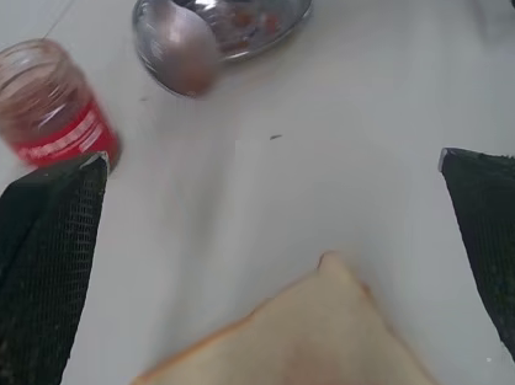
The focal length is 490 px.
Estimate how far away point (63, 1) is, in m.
0.466
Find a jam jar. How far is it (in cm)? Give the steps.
Position in the image: (44, 102)
Endpoints: (4, 140), (91, 88)
Size in the image = sqrt((91 - 4)^2 + (140 - 88)^2) = 101 px
True size: about 5.3 cm
Distance = focal length * true size / size in the image = 490 * 5.3 / 101 = 25.7 cm
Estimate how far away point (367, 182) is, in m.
0.264
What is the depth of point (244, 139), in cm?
30.2
